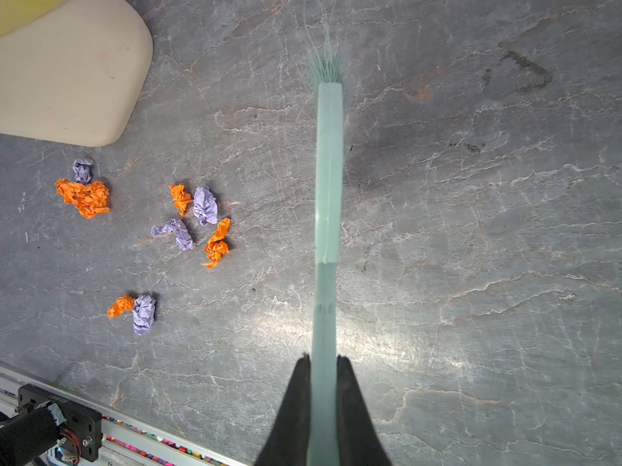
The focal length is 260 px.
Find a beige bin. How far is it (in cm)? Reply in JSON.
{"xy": [50, 83], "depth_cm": 26.7}
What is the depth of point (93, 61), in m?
0.285
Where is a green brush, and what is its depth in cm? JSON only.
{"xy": [330, 235], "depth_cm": 9.8}
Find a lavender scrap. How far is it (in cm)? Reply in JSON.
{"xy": [203, 206], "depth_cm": 30.4}
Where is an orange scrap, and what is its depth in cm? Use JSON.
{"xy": [216, 248], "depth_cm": 30.7}
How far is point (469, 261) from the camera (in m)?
0.235
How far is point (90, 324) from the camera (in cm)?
40.5
